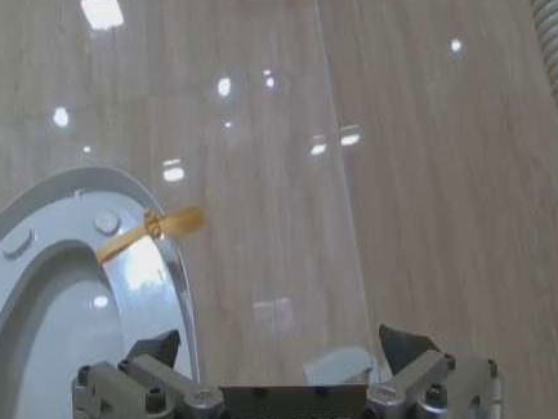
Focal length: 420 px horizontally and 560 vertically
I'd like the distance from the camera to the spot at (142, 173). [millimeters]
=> 831 millimeters.
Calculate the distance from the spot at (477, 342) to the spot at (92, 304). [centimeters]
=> 44.5 centimeters.
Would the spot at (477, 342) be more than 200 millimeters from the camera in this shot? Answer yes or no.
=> Yes.
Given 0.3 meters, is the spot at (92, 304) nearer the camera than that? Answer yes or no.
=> No.
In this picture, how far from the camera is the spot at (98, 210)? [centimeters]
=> 53.7 centimeters.
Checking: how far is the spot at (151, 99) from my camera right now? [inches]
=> 34.5 inches.
